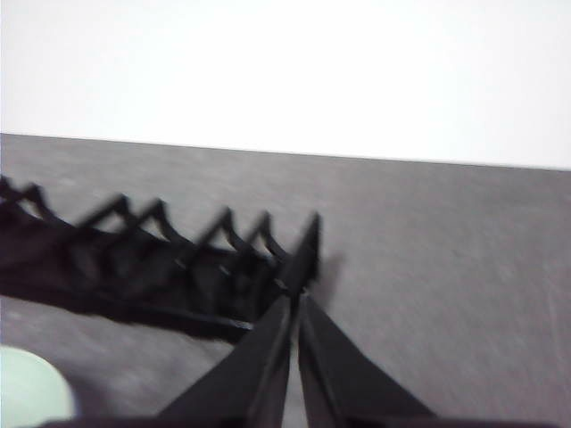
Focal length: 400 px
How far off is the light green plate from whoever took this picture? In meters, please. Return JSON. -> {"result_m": 0.290}
